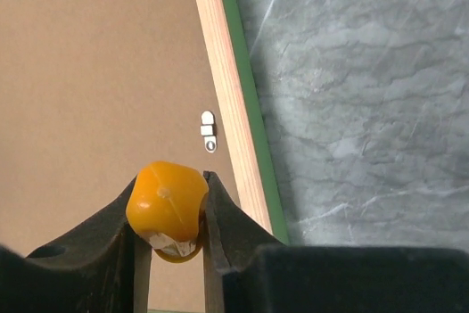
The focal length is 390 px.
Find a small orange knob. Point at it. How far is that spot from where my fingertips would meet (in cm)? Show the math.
Where the fingertips would meet: at (179, 179), depth ≈ 14.9 cm
Small orange knob: at (169, 192), depth ≈ 10.1 cm
Forward = object depth - fingertip depth = 10.1 - 14.9 = -4.8 cm
Right of the fingertips ≈ -0.1 cm
Down from the fingertips ≈ -0.3 cm
Distance = √(forward² + right² + down²) = √((-4.8)² + (-0.1)² + (-0.3)²) = 4.8 cm
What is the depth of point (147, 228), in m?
0.094
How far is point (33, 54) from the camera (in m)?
0.299
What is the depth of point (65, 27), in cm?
27.8
